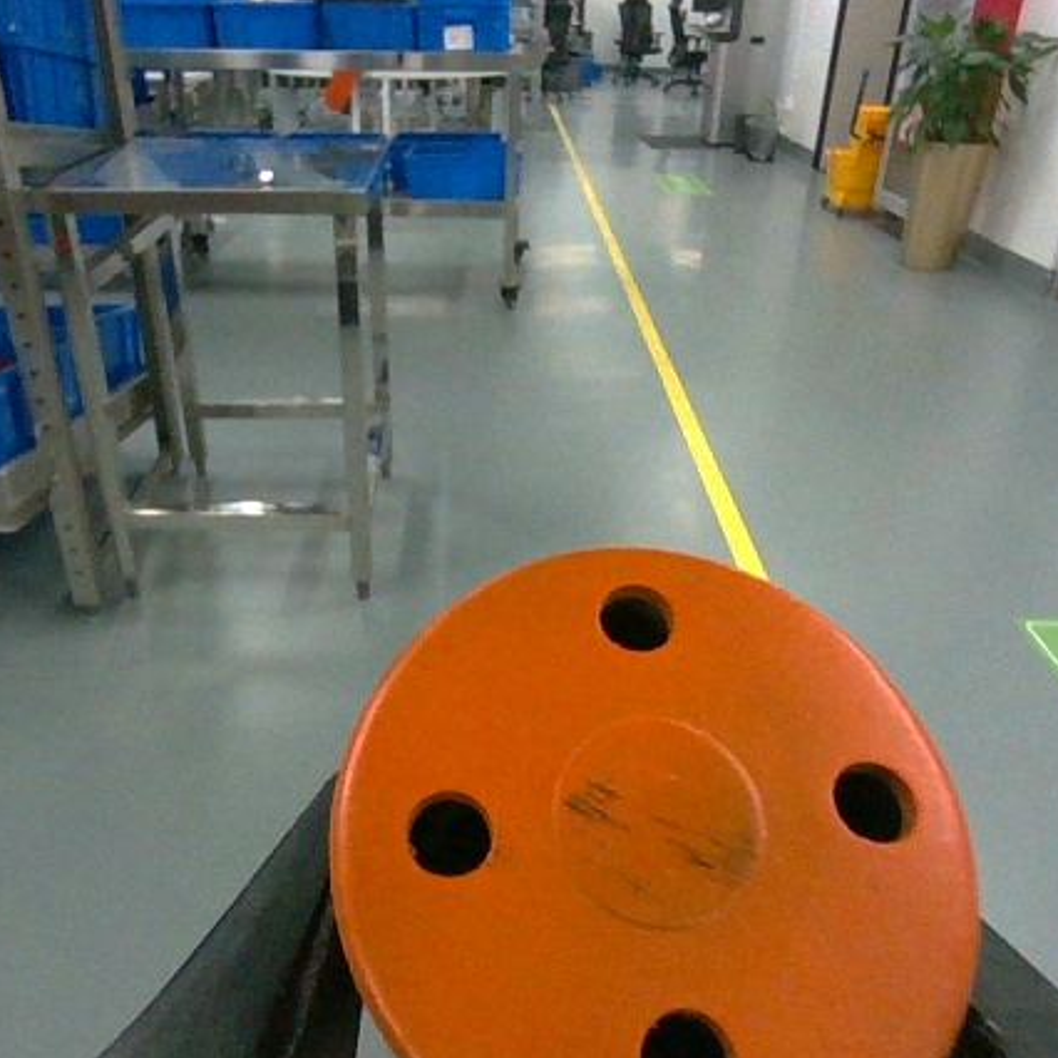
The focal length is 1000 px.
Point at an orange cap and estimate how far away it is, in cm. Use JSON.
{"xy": [654, 872], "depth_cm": 6.6}
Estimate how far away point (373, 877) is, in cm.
6.6
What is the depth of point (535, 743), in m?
0.069
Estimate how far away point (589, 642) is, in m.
0.070
